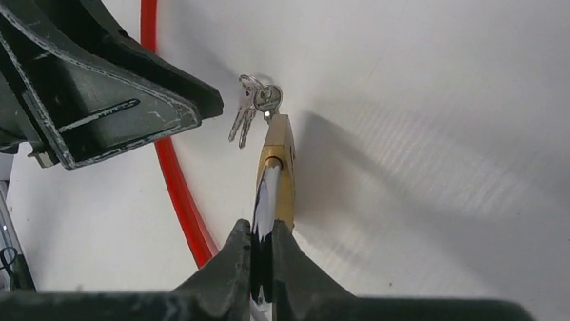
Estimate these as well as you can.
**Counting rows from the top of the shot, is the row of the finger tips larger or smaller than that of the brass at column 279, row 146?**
larger

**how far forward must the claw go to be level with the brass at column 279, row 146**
32 mm

